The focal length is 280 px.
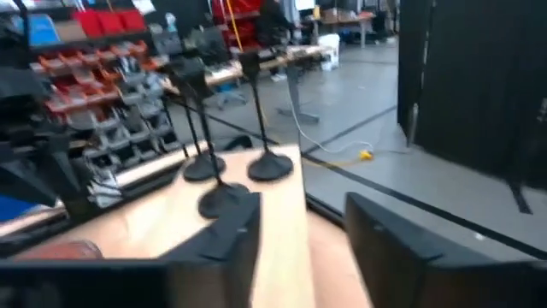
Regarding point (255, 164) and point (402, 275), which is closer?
point (402, 275)

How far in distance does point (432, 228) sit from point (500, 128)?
793 mm

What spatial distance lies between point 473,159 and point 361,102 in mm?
1830

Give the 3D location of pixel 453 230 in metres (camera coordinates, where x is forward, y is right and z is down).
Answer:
(1.515, 0.980, 0.414)

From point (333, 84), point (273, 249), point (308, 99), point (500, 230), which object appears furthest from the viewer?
point (333, 84)

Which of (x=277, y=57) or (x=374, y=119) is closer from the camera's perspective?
(x=277, y=57)

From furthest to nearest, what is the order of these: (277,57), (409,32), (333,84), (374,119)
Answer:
1. (333,84)
2. (374,119)
3. (277,57)
4. (409,32)

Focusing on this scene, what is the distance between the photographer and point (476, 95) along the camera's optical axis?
5.868 ft

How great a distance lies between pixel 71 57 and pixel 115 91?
1.061 ft

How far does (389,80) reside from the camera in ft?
13.950

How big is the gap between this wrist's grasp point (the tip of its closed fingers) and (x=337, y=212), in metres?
0.411

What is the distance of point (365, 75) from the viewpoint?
469.3 cm

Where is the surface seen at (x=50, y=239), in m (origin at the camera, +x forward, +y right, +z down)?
(0.585, -0.479, 0.180)

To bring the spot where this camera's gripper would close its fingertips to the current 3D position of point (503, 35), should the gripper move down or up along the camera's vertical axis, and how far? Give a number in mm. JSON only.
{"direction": "up", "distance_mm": 696}

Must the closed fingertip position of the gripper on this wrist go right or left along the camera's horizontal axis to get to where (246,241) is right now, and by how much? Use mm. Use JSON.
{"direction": "left", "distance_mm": 19}

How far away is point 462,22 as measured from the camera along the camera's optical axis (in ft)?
5.682

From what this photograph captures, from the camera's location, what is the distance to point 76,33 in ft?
5.899

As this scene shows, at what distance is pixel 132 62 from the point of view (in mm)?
2008

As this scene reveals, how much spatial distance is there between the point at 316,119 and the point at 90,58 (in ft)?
7.417

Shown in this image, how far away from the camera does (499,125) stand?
5.632 feet

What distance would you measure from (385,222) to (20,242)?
2.464ft

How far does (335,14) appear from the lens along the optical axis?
5.741 meters

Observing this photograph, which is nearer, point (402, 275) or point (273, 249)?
point (402, 275)

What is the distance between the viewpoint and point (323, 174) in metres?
2.251

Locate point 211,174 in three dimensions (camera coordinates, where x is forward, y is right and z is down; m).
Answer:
(0.424, -0.097, 0.028)

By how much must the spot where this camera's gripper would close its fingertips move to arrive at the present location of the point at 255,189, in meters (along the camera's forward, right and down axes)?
(0.279, -0.039, 0.029)

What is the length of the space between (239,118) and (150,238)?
331.3 centimetres
